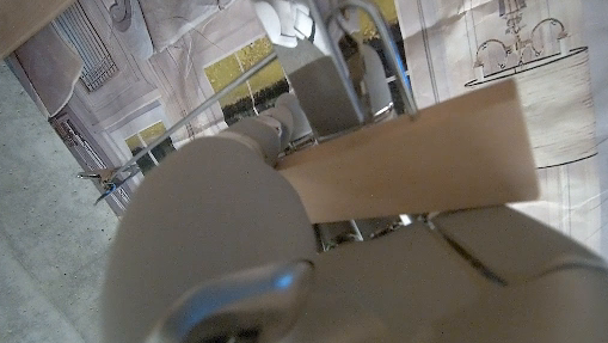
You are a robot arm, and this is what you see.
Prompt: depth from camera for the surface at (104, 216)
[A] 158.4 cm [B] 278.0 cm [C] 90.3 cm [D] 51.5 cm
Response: [C] 90.3 cm

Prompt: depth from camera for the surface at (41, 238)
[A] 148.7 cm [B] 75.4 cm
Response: [B] 75.4 cm

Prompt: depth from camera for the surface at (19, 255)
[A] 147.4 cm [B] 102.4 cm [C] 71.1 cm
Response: [C] 71.1 cm

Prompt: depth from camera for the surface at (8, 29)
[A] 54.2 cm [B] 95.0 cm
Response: [A] 54.2 cm

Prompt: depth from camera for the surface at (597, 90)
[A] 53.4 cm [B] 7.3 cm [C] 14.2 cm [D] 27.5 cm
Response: [D] 27.5 cm

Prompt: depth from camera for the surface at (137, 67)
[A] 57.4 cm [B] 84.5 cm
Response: [A] 57.4 cm

